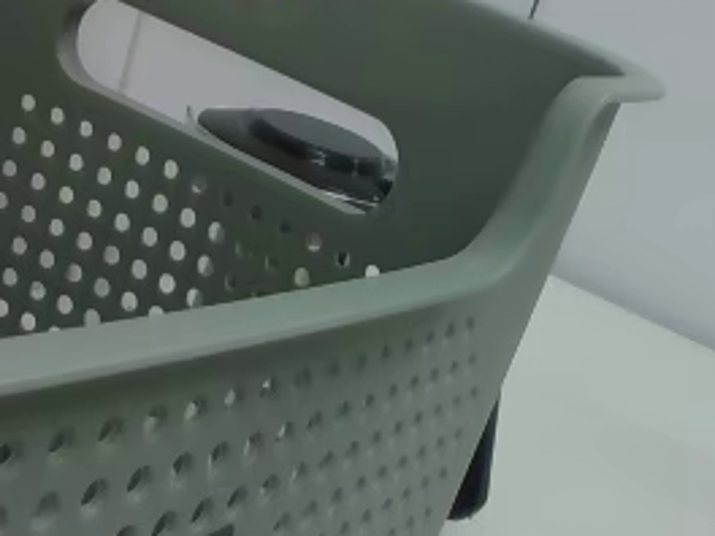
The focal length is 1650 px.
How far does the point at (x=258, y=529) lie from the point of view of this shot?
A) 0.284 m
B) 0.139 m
A
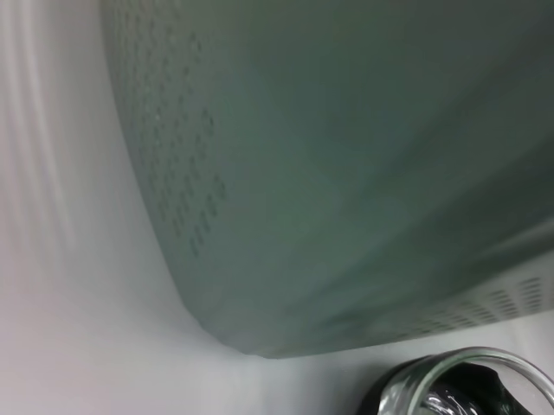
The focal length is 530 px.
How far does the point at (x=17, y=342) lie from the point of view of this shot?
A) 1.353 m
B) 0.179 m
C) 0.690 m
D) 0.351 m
B
